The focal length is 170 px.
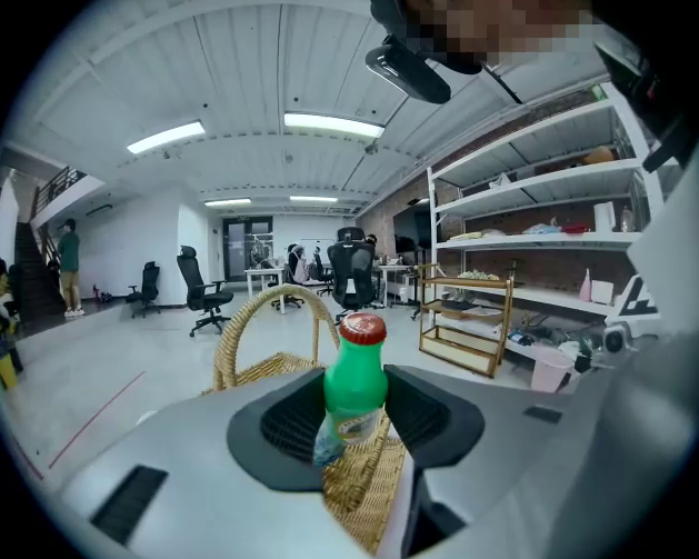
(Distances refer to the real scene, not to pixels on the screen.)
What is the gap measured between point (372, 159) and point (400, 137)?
2.647 feet

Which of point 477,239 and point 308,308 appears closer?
point 477,239

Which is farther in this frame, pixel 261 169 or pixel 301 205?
pixel 301 205

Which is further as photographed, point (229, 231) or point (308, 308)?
point (229, 231)

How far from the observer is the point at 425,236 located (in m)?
2.247

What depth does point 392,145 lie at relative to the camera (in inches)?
94.38

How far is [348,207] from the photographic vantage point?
195.08 inches

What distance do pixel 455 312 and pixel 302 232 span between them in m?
4.861

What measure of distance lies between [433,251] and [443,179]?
0.914 m

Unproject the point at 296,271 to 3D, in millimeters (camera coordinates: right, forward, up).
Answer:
(-960, 2940, 142)

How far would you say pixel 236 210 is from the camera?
4520 mm

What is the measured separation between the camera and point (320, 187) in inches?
161.27

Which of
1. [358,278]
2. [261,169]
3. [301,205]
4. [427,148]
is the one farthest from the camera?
[301,205]

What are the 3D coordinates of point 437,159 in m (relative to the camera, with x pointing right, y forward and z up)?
(1.400, 2.179, 1.937)

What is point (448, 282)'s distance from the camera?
3.792 ft

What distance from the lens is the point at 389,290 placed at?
4.045m

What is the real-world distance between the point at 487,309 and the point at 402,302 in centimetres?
192.8

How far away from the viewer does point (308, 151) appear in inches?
101.10

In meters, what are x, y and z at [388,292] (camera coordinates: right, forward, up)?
(0.969, 4.099, -0.333)

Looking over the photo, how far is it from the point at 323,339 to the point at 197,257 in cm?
412.4

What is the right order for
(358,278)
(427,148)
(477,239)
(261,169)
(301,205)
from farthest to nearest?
(301,205) > (261,169) > (427,148) > (358,278) > (477,239)

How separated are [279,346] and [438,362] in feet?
4.894

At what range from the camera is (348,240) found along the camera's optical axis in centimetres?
168.4
